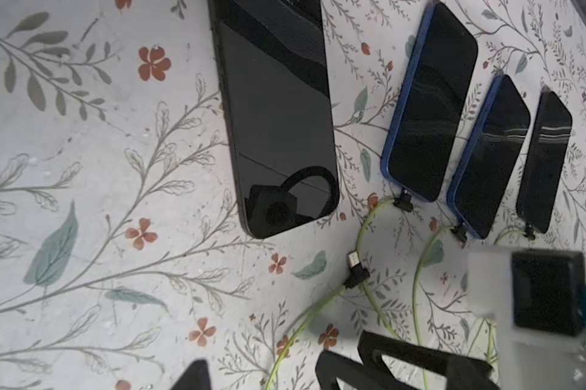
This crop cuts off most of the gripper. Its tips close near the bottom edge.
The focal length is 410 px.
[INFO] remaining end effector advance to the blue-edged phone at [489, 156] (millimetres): 284
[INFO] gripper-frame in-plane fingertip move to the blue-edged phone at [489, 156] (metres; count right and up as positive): [0.159, -0.096]
